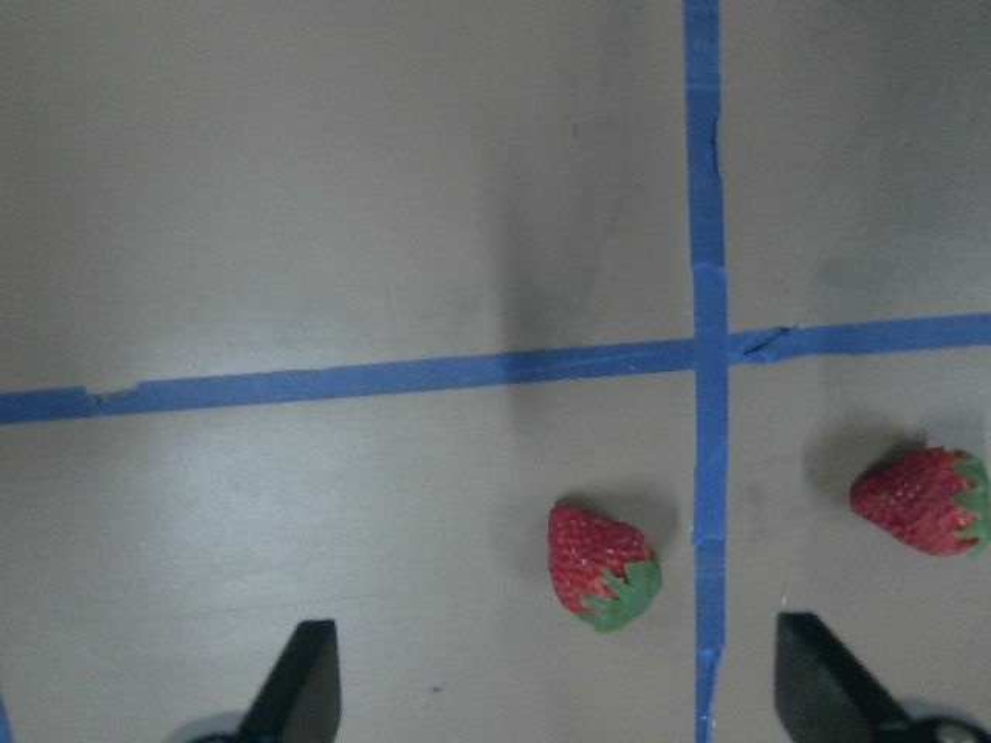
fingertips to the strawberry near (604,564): 0.05 meters.
